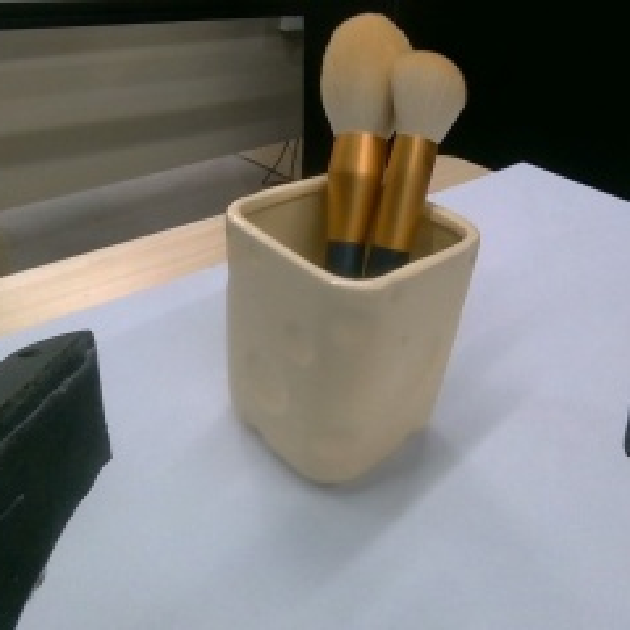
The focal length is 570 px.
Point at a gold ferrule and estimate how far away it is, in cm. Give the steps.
Position in the image: (355, 171)
Edge pixels: (344, 240), (362, 133)
Apparent size = √((362 − 344)² + (240 − 133)²) = 109 px
Actual size ≈ 4.4 cm
Distance from the camera = focal length × actual size ÷ apparent size = 570 × 4.4 ÷ 109 = 23.0 cm
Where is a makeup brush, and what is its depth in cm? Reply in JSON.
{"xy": [429, 82], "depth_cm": 21.9}
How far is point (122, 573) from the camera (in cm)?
21.2
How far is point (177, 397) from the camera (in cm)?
28.9
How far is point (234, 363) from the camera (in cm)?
25.2
